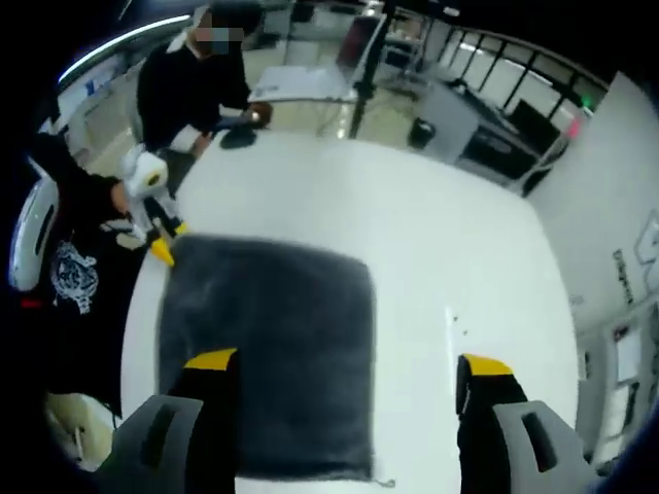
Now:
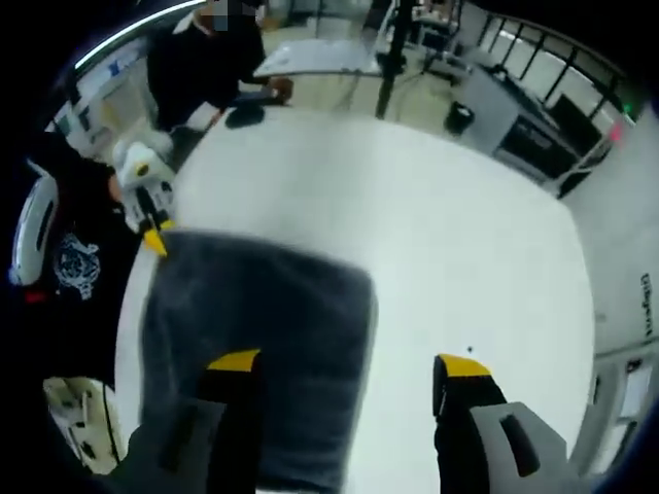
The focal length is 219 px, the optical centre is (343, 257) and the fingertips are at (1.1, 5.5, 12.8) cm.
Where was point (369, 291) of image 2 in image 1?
[367, 280]
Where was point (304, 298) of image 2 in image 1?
[313, 288]
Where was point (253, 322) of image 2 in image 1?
[271, 313]
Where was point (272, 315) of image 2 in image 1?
[287, 305]
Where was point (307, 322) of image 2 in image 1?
[318, 309]
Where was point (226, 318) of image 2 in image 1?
[245, 312]
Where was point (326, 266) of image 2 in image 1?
[328, 259]
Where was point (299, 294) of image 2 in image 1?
[308, 285]
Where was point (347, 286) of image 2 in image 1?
[347, 276]
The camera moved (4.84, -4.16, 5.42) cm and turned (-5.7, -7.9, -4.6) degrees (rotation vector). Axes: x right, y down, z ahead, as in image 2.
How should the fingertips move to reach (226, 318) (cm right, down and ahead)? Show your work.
Match in image 1: (245, 312)
Lens distortion: too large to triangulate
Depth ≈ 24.6 cm
Right of the camera ≈ -15.1 cm
Down from the camera ≈ 8.0 cm
Offset = (right, down, depth) - fingertips = (-15.1, 8.0, 24.6) - (1.1, 5.5, 12.8) = (-16.2, 2.5, 11.8) cm
Between the fingers? no
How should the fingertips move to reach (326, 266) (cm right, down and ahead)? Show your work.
Match in image 1: (328, 259)
Lens distortion: small
With the camera's turn undone = (328, 259) rotated by (5.7, 7.9, 4.6) degrees = (359, 237)
Shift in x = 359 - 326 = 33 px
Pixels from centre = 359 - 343 = 16 px
Depth = (focal length · move right - pixels from centre · move ahead) / shift = (219 · 4.84 - 16 · 5.42) / 33 = (1059.96 - 86.72) / 33 = 973.24 / 33 = 29.5 cm
Right of the camera = (x - centre x) · depth / focal length = (326 - 343) · 29.5 / 219 = -2.3 cm
Down from the camera = (y - centre y) · depth / focal length = (266 - 257) · 29.5 / 219 = 1.2 cm
Offset = (right, down, depth) - fingertips = (-2.3, 1.2, 29.5) - (1.1, 5.5, 12.8) = (-3.4, -4.3, 16.7) cm
Between the fingers? no
